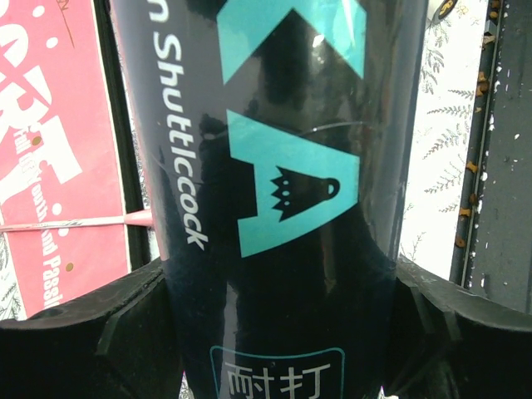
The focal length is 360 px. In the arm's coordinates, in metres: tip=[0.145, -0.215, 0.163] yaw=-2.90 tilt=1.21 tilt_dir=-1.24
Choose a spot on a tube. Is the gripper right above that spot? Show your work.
Tube: pixel (271, 166)
Spot straight below the gripper: (287, 248)
Gap right in the image ≈ 0.019 m (measured parallel to the ground, though from here the point appears left of the landing spot)
Gap up in the image ≈ -0.004 m
Image right, in the arm's axes = (cos(yaw), sin(yaw)) = (cos(-2.90), sin(-2.90)) = (-0.971, -0.239)
Image up, in the arm's axes = (-sin(yaw), cos(yaw)) = (0.239, -0.971)
Move = gap right × image right + gap up × image up = 0.019 × (-0.971, -0.239) + (-0.004) × (0.239, -0.971) = (-0.019, -0.001) m
Goal = tip + move = (0.145, -0.215) + (-0.019, -0.001) = (0.126, -0.216) m
Distance to move = √((-0.019)² + (-0.001)²) = 0.019 m
Lined up (within 0.02 m)? 0.019 < 0.02, so yes
